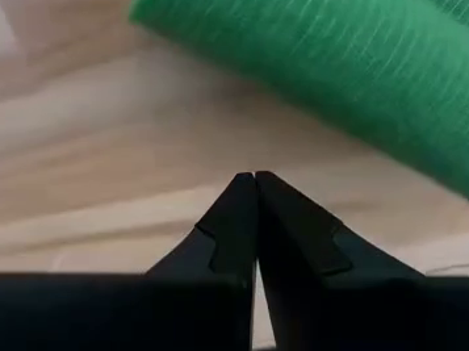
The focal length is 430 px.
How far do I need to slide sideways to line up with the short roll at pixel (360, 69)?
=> 1.7 cm to the right.
